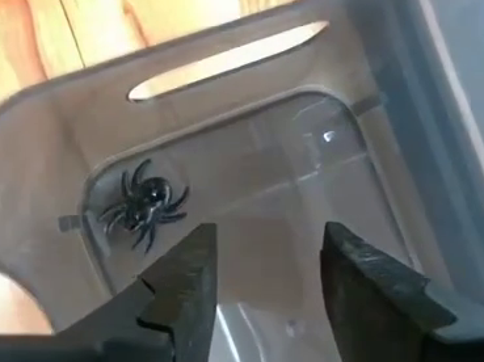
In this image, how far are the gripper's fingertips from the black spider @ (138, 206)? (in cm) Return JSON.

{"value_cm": 7.7}

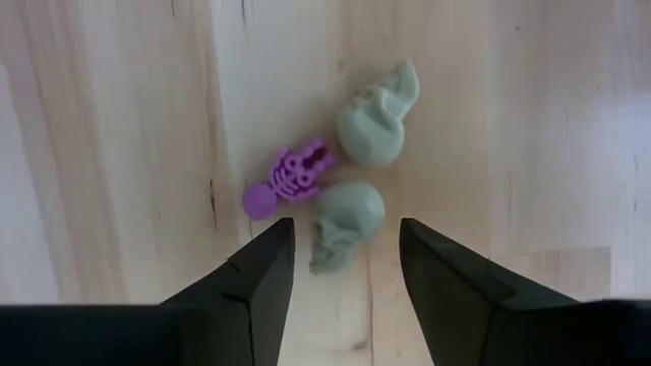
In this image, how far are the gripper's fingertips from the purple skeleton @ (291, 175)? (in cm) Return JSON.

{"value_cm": 2.9}

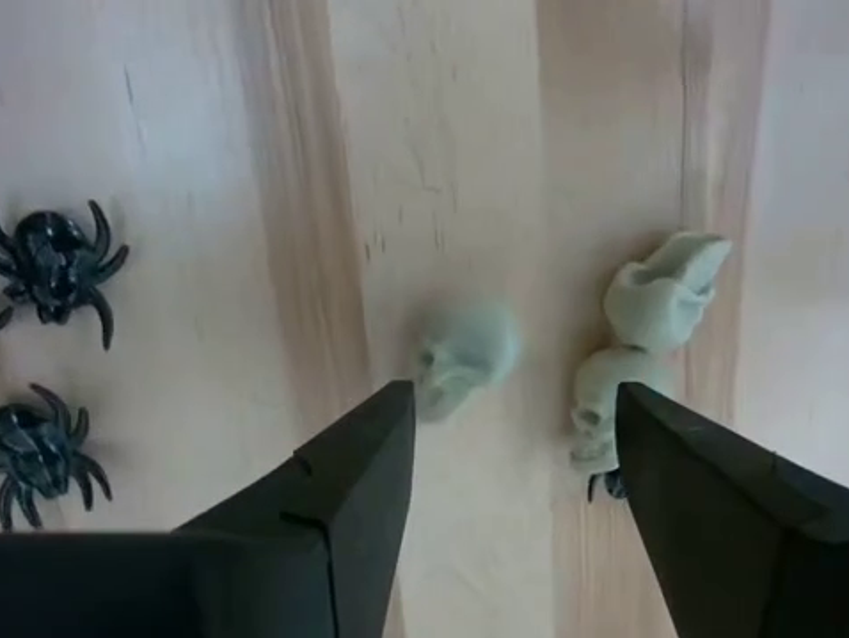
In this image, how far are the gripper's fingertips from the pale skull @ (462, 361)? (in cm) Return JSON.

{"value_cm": 2.6}

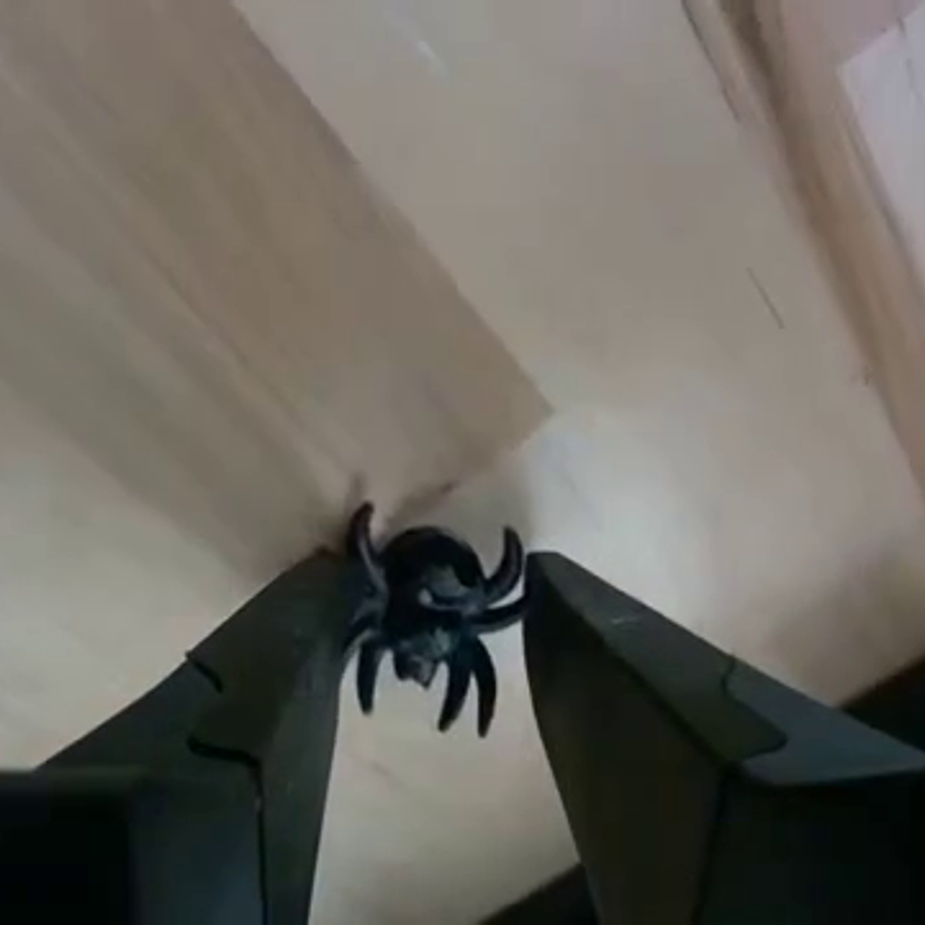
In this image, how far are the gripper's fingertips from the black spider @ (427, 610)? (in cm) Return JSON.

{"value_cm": 0.4}

